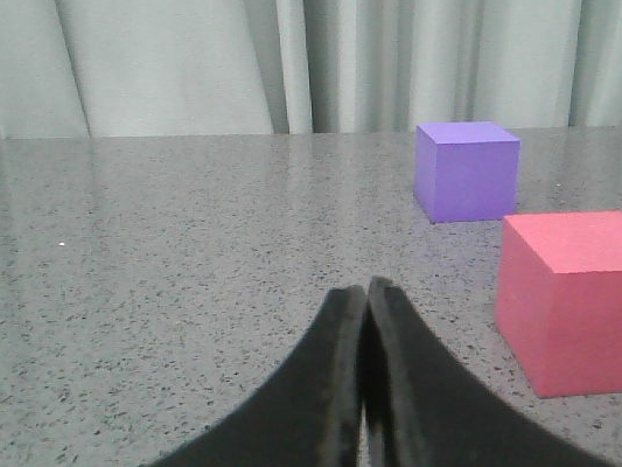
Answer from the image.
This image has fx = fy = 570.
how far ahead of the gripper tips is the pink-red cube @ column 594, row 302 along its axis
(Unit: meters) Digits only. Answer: 0.104
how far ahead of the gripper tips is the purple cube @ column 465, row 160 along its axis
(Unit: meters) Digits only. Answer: 0.287
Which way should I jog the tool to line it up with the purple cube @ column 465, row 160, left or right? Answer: right
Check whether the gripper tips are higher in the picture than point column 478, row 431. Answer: yes
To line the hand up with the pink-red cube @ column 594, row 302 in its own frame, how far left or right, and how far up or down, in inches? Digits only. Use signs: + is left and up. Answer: [-3.7, -2.0]
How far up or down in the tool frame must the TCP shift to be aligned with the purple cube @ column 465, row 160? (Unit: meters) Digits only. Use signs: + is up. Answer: -0.047
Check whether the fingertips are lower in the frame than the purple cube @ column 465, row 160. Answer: yes
